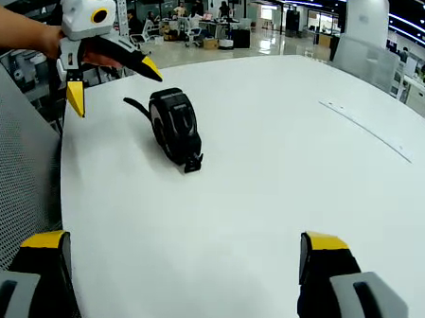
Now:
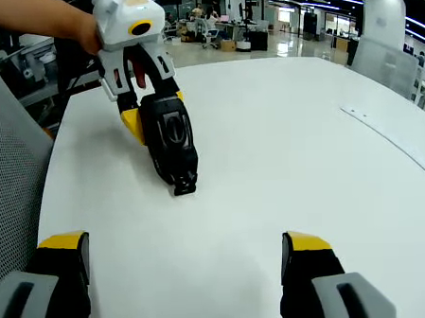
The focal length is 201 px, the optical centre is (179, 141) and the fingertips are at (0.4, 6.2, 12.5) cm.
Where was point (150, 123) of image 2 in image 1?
[161, 114]
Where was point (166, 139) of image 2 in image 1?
[176, 127]
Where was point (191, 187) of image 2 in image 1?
[197, 166]
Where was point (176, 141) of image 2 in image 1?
[186, 128]
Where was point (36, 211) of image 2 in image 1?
[54, 199]
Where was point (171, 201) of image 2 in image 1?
[182, 177]
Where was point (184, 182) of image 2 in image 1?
[191, 161]
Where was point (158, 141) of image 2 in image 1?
[169, 129]
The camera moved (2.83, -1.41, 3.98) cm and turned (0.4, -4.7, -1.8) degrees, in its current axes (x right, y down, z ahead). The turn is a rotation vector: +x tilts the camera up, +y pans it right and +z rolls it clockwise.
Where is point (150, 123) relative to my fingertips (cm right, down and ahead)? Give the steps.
In image 1: (161, 114)
Lens distortion: small
Without the rotation = (161, 114) rotated by (-0.4, 4.7, 1.8) degrees = (178, 115)
Disparity in x = 178 − 150 = 28 px
Pixels from centre = 178 − 179 = -1 px
Depth = (focal length × move right − pixels from centre × move ahead) / disparity = (201 × 2.83 − (-1) × 3.98) / 28 = (568.83 − (-3.98)) / 28 = 572.81 / 28 = 20.5 cm
Right of the camera = (x − centre x) × depth / focal length = (150 − 179) × 20.5 / 201 = -3.0 cm
Down from the camera = (y − centre y) × depth / focal length = (123 − 141) × 20.5 / 201 = -1.8 cm
From the fingertips = (right, down, depth) − fingertips = (-3.0, -1.8, 20.5) − (0.4, 6.2, 12.5) = (-3.4, -8.0, 8.0) cm
Between the fingers? no
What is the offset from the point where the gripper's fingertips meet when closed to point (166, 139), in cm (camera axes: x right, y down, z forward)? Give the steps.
In image 1: (176, 127)
Lens distortion: small
Without the rotation = (176, 127) rotated by (-0.4, 4.7, 1.8) degrees = (193, 129)
Disparity in x = 193 − 166 = 27 px
Pixels from centre = 193 − 179 = 14 px
Depth = (focal length × move right − pixels from centre × move ahead) / disparity = (201 × 2.83 − 14 × 3.98) / 27 = (568.83 − 55.72) / 27 = 513.11 / 27 = 19.0 cm
Right of the camera = (x − centre x) × depth / focal length = (166 − 179) × 19.0 / 201 = -1.2 cm
Down from the camera = (y − centre y) × depth / focal length = (139 − 141) × 19.0 / 201 = -0.2 cm
From the fingertips = (right, down, depth) − fingertips = (-1.2, -0.2, 19.0) − (0.4, 6.2, 12.5) = (-1.6, -6.4, 6.5) cm
Between the fingers? no
